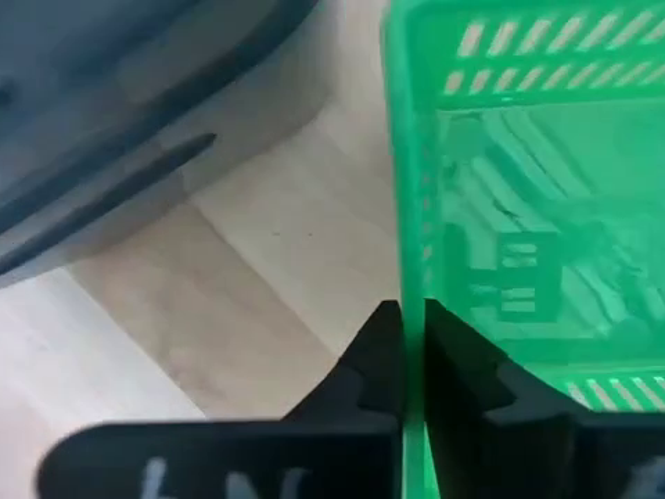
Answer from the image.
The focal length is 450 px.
whether the surface at (603, 315) is farther from the viewer than the surface at (385, 404) yes
Say the depth of the surface at (212, 24). A rough figure will do. It's roughly 132 mm from the lens.
For the log: distance between the surface at (313, 236) and the surface at (624, 76)? A rough figure will do. Just about 102 mm.
i need the depth for the surface at (624, 76)
A rough figure will do. About 123 mm.
In this picture, how far from the camera is the surface at (219, 94)? A rough figure will do. The camera is 139 mm from the surface at (219, 94).
Need depth of the surface at (313, 236) from the camera. A rough figure will do. I'd say 138 mm.
Check whether the distance from the camera to the surface at (155, 54) is below 250 mm. yes
